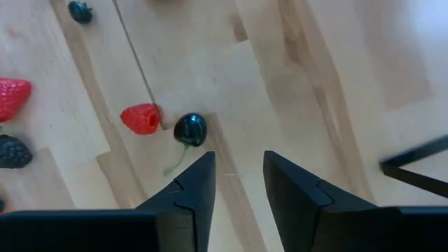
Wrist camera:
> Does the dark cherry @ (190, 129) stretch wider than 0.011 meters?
Yes.
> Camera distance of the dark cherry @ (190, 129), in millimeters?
162 millimeters.
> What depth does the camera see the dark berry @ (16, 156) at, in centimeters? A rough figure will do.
16 centimeters.
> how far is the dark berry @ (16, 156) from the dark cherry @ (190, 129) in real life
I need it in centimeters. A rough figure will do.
13 centimeters.
